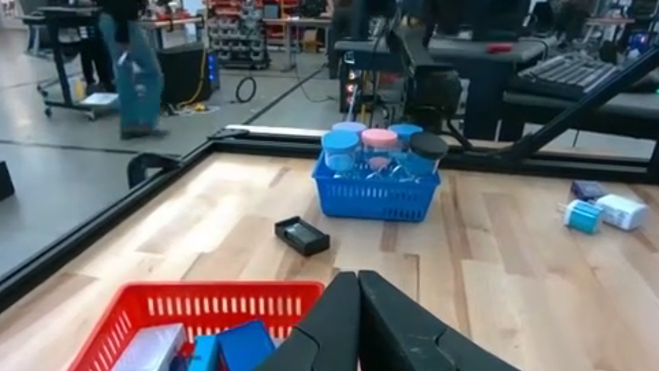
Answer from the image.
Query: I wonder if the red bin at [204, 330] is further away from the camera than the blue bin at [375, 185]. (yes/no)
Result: no
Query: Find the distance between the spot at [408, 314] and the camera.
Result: approx. 0.079 m
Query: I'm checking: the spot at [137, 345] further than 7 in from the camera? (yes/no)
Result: yes
